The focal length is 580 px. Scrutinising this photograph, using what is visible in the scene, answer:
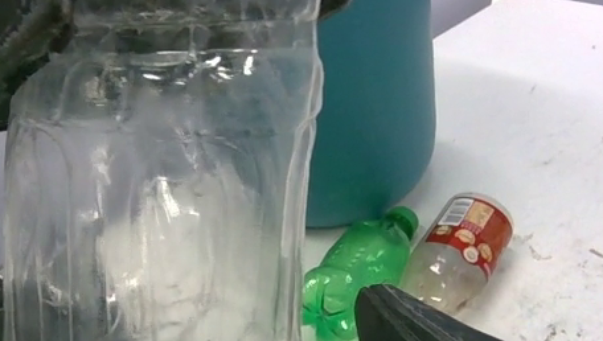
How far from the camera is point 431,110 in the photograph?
0.557 meters

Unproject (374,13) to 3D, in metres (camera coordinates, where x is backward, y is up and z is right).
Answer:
(-0.442, 0.112, 0.051)

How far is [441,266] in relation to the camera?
1.486ft

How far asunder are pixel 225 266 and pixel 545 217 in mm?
486

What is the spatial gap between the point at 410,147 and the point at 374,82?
0.092 metres

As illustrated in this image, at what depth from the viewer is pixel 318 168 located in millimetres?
522

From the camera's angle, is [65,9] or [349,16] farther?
[349,16]

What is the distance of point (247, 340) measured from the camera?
10.7cm

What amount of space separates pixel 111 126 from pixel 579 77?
691mm

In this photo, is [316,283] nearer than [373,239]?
Yes

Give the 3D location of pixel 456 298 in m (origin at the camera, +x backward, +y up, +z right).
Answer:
(-0.443, -0.096, 0.113)

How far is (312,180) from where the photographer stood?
0.533 metres

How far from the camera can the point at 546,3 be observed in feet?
2.792

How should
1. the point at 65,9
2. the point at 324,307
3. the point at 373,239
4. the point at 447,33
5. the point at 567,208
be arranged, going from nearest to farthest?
the point at 65,9 → the point at 324,307 → the point at 373,239 → the point at 567,208 → the point at 447,33

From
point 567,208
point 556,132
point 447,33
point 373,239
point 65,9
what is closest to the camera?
point 65,9

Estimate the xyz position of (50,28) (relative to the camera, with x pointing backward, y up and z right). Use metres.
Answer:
(-0.080, 0.021, -0.036)

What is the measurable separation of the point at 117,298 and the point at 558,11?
846 millimetres

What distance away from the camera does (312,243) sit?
1.872 ft

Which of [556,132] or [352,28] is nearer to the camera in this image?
[352,28]

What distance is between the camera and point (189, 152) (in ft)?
0.306

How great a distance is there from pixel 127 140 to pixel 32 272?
2.9cm

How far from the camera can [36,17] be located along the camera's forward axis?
80 mm

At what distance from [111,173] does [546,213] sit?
1.665 ft
